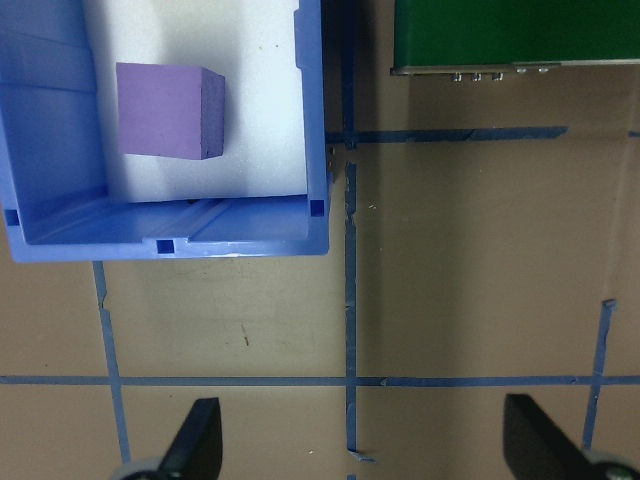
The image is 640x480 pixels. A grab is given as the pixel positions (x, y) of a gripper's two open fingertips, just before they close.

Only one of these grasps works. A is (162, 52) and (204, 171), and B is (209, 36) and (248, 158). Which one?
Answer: A

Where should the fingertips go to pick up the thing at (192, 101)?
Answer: [[169, 48], [180, 172]]

